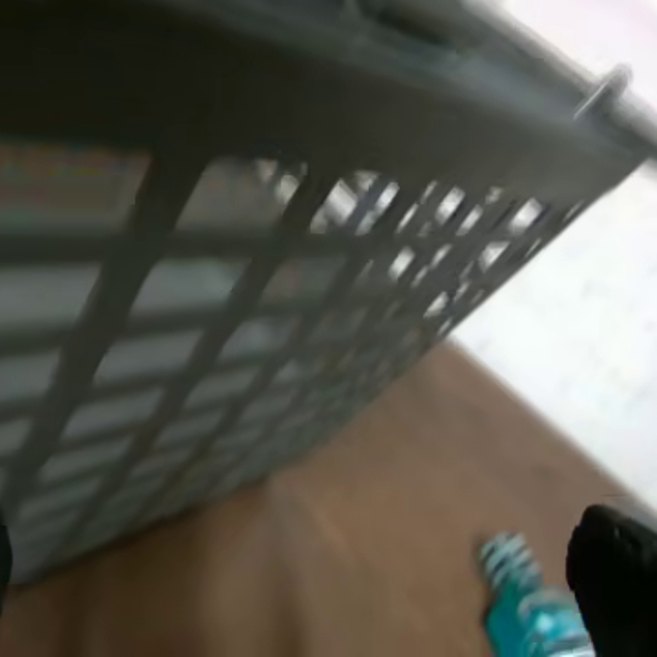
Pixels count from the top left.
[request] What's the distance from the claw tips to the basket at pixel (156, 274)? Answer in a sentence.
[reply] The gap between the jaw tips and the basket at pixel (156, 274) is about 0.055 m.
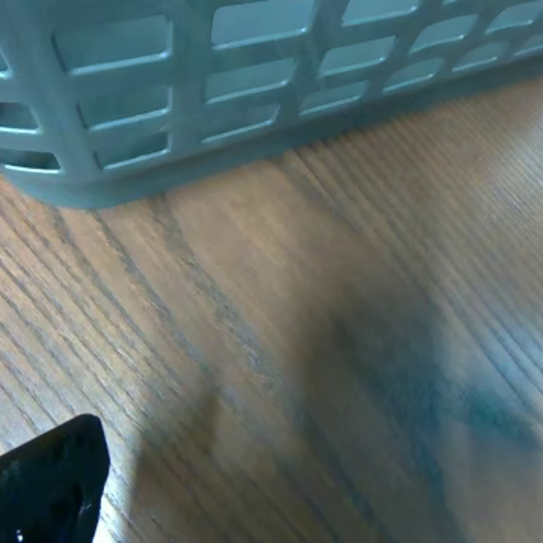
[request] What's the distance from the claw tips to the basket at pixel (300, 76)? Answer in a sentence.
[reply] The gap between the jaw tips and the basket at pixel (300, 76) is about 0.110 m.
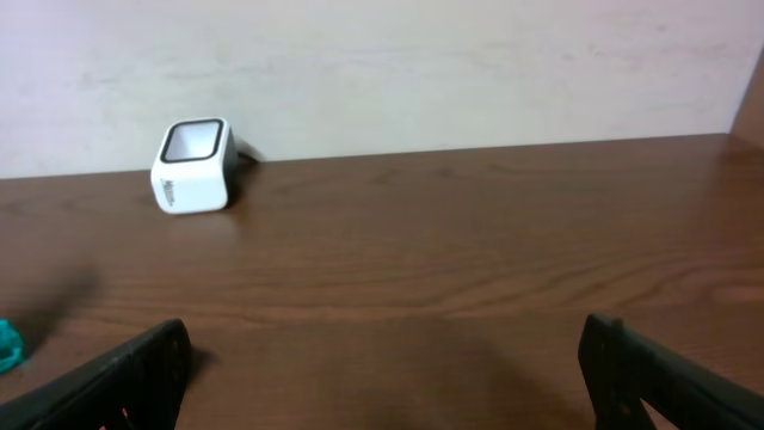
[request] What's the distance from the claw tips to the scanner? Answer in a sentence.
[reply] The gap between the jaw tips and the scanner is about 0.442 m.
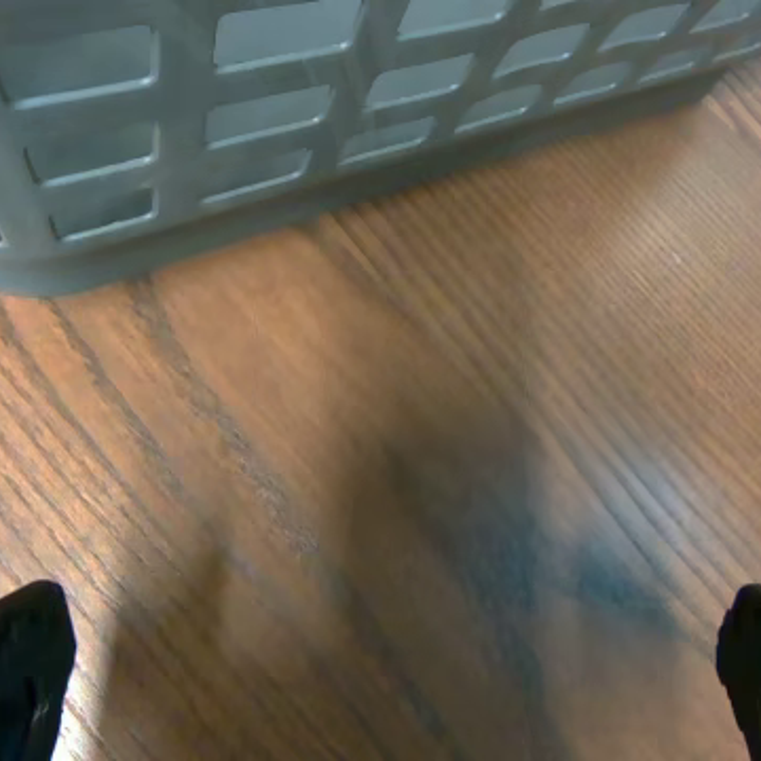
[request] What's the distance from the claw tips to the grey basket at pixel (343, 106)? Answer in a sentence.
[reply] The gap between the jaw tips and the grey basket at pixel (343, 106) is about 0.111 m.
